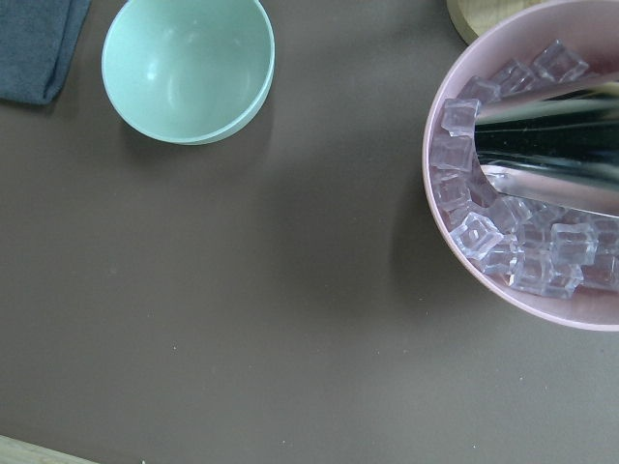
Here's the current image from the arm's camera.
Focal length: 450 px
Operator: Check if the spot at (324, 403) is closer to camera than the spot at (472, 103). (Y/N)
Robot: N.
Operator: Give me the depth of the spot at (331, 371).
Robot: The range from the camera to the spot at (331, 371) is 35.4 cm.
Operator: Could you estimate how far the spot at (304, 393) is from the camera?
Robot: The estimated depth of the spot at (304, 393) from the camera is 35.5 cm.
Operator: So how far away from us is the spot at (389, 159) in this picture?
Robot: The spot at (389, 159) has a depth from the camera of 36.8 cm.
Operator: Find the depth of the spot at (191, 112).
Robot: Along the camera's viewing axis, the spot at (191, 112) is 38.3 cm out.
